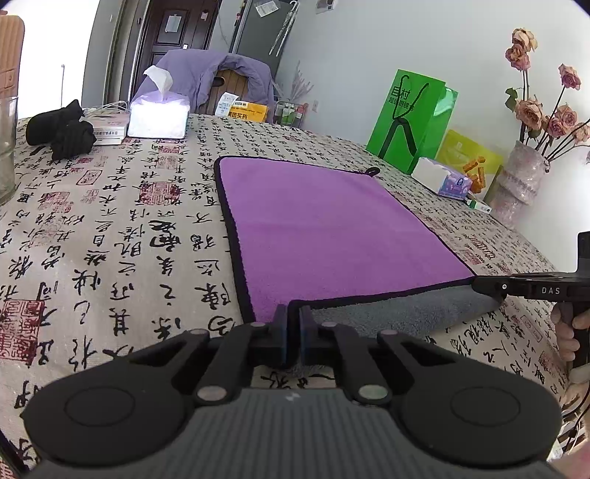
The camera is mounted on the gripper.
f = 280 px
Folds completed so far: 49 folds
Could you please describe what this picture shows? Black grippers are at the edge of a purple cloth with a dark border and a grey reverse side, on a table that also holds boxes, bags and a vase of flowers.
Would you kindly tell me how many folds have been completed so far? 49 folds.
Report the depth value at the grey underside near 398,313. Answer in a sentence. It's roughly 184 millimeters from the lens.
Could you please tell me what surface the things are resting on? A table with a character-patterned covering.
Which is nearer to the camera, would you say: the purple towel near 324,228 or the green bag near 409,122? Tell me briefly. Should be the purple towel.
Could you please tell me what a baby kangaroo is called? A baby kangaroo is called a joey.
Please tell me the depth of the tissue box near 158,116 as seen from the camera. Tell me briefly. 361 millimeters or so.
